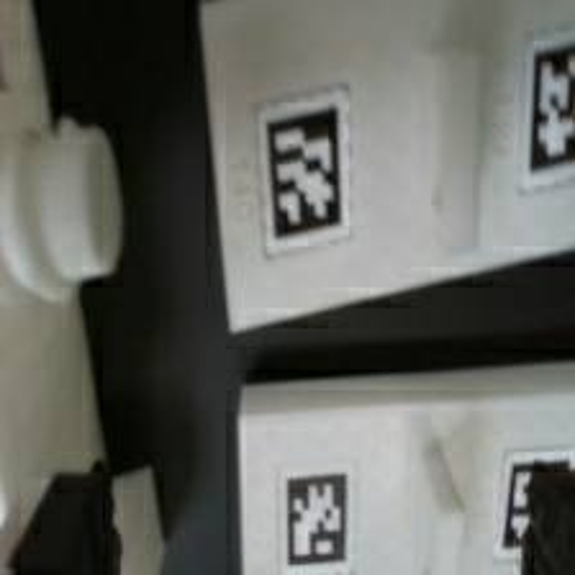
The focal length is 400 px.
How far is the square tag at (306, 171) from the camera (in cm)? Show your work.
Actual span: about 2.4 cm
Opposite edges: (263, 174), (348, 170)
Span in the image = sqrt((348 - 263)^2 + (174 - 170)^2) = 85 px
Depth = focal length * actual span / span in the image = 400 * 2.4 / 85 = 11.3 cm
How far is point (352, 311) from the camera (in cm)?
13.5
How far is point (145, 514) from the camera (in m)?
0.134
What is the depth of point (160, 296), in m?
0.132
